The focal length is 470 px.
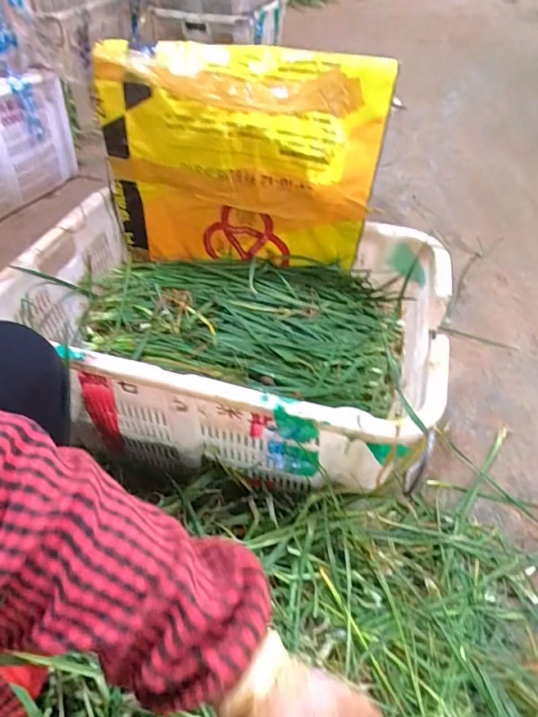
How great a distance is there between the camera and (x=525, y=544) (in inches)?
33.08

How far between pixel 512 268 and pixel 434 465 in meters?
0.818

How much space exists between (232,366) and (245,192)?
0.332 metres

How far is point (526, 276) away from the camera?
141.1cm

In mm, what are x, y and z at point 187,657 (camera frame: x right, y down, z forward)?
(-46, 170, 265)

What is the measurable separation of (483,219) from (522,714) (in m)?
1.443

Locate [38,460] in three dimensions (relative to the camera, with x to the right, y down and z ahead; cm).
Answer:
(-13.9, 6.2, 28.1)

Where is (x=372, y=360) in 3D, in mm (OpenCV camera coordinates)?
(183, 4, 821)

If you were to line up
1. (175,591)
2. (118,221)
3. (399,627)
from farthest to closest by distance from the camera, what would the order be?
(118,221), (399,627), (175,591)

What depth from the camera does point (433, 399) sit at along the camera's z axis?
591 mm

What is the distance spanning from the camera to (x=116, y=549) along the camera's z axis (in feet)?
0.902

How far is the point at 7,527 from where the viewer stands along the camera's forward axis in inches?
10.05

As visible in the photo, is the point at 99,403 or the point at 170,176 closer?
the point at 99,403

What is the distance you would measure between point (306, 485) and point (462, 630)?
11.63 inches

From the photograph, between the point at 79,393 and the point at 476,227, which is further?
the point at 476,227

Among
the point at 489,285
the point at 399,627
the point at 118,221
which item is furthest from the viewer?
the point at 489,285

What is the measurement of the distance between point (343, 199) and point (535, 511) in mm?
694

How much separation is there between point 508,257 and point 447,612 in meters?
1.193

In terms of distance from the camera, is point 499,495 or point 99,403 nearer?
point 99,403

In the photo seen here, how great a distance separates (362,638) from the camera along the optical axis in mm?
579

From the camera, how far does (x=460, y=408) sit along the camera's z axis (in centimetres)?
105.4

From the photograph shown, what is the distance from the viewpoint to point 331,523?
2.304ft

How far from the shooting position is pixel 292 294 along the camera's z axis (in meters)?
0.949
